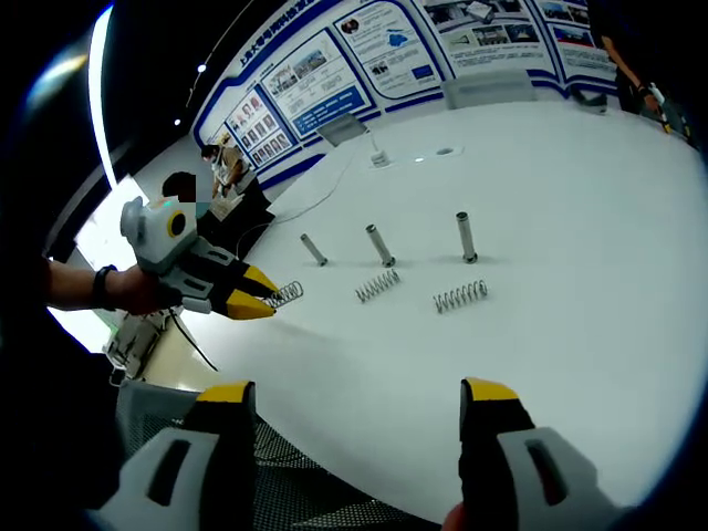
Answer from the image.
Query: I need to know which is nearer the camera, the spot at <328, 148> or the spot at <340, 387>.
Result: The spot at <340, 387>
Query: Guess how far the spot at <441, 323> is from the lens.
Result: Around 203mm
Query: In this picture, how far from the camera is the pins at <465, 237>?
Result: Around 214mm
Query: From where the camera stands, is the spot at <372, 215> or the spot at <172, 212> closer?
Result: The spot at <172, 212>
